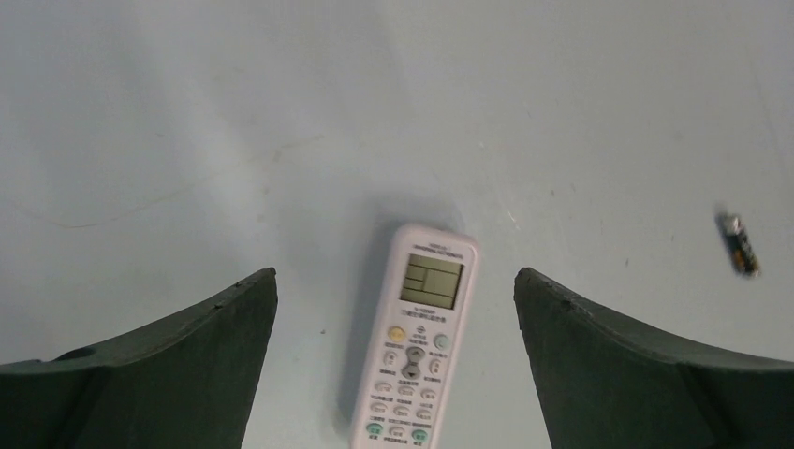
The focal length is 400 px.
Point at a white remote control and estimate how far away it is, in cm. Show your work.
Location: (433, 257)
Opposite edges: (372, 334), (457, 353)
Size in the image = sqrt((457 - 372)^2 + (353 - 334)^2) = 87 px
Actual size: about 4.8 cm
Distance from the camera = focal length * actual size / size in the image = 400 * 4.8 / 87 = 22.1 cm
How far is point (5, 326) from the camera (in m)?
0.209
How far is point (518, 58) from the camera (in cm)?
23.7
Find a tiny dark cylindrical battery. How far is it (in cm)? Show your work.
Location: (734, 233)
Opposite edges: (727, 214), (750, 276)
Size in the image = sqrt((750 - 727)^2 + (276 - 214)^2) = 66 px
Actual size: about 4.4 cm
Distance from the camera = focal length * actual size / size in the image = 400 * 4.4 / 66 = 26.7 cm
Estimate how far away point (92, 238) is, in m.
0.212
